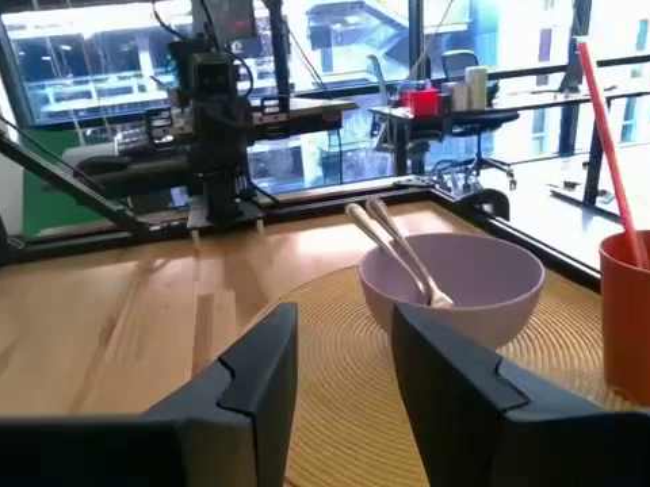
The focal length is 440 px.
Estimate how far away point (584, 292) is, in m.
0.438
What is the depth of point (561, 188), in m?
3.375
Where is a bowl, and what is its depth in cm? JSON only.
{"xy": [485, 271], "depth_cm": 41.0}
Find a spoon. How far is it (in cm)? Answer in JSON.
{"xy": [356, 214], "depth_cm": 42.6}
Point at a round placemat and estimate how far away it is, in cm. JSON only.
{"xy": [352, 448], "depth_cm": 28.8}
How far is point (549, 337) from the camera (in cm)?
37.6
